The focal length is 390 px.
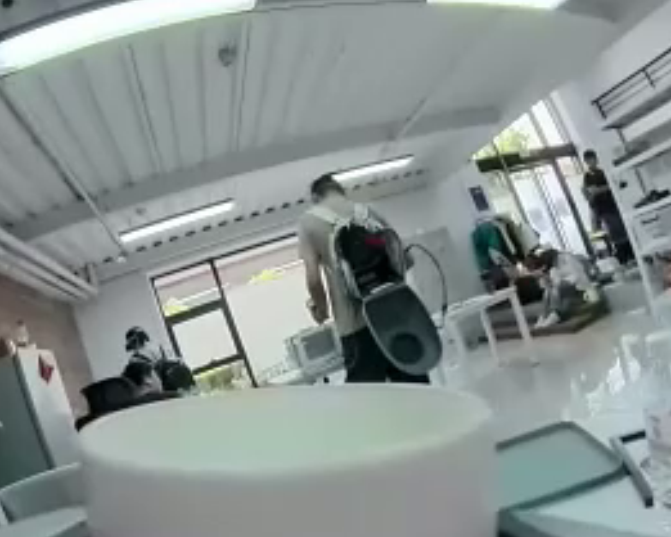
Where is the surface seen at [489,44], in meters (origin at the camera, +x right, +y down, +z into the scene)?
(1.410, -2.044, 3.278)

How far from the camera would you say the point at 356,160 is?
4639 mm

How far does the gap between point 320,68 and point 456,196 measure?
340.6cm

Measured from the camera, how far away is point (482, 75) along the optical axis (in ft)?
12.568

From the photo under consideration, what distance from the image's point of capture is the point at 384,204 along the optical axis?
539.8 centimetres

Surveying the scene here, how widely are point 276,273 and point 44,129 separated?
10.087 ft

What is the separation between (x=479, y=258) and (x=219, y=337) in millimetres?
3742

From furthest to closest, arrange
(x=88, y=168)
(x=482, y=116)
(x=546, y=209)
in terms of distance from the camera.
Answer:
(x=546, y=209) > (x=482, y=116) > (x=88, y=168)

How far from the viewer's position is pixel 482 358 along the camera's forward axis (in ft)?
14.218

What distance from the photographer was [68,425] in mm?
2000

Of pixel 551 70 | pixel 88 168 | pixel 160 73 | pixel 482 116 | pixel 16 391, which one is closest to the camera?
pixel 16 391

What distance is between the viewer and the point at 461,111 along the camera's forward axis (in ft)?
14.792

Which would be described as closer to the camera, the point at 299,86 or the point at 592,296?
the point at 299,86

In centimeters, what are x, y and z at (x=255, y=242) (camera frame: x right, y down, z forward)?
(-100.9, -33.9, 488.9)

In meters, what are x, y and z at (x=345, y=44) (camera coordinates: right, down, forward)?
(0.097, -1.649, 2.724)

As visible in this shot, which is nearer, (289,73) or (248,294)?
(289,73)

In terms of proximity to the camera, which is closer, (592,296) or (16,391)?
(16,391)

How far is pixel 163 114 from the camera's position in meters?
2.638

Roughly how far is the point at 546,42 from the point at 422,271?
3.051 metres

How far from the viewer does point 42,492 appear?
110.0 cm

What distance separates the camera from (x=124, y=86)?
2201 millimetres

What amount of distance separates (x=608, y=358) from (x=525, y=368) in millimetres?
786

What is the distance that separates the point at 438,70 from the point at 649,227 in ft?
7.586
